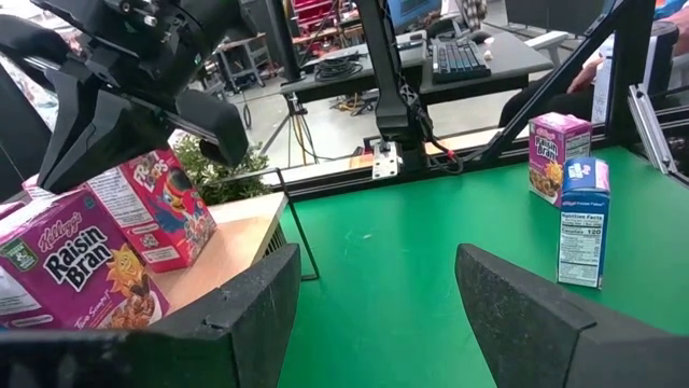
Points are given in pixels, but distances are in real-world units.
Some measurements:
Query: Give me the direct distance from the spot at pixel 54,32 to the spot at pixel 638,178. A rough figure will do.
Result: 70 centimeters
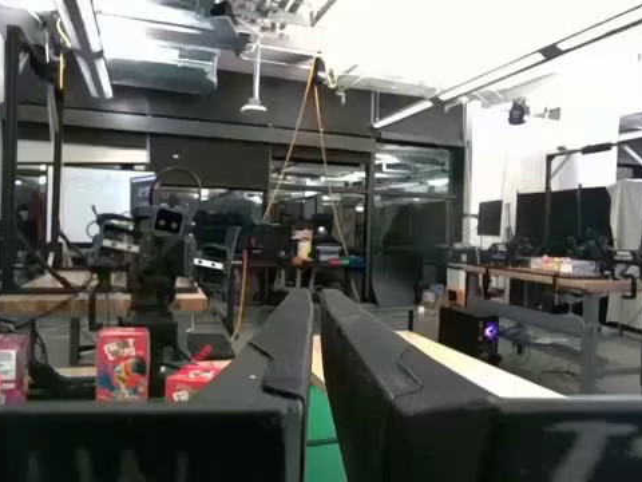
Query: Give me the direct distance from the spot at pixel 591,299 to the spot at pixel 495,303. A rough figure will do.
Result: 85 centimeters
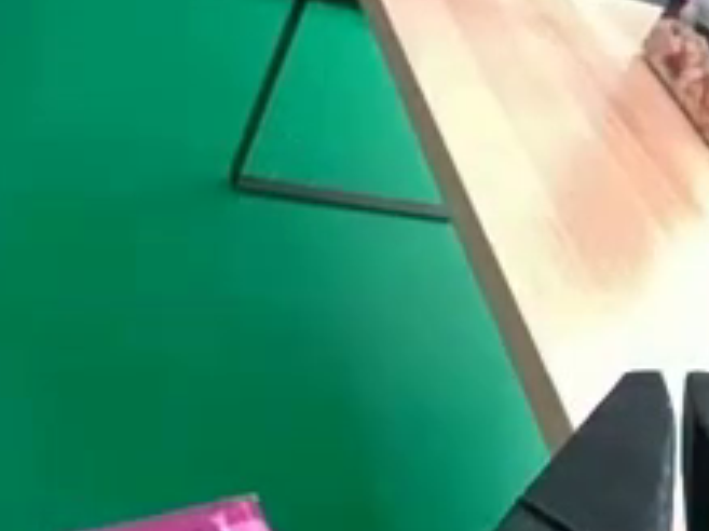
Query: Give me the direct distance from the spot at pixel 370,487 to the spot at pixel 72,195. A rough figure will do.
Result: 18 centimeters
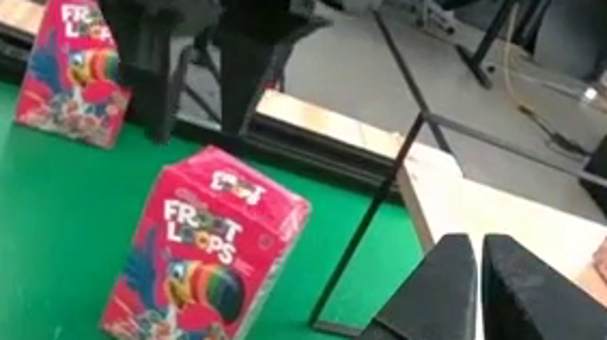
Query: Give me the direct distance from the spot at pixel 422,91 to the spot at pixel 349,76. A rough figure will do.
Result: 44 centimeters
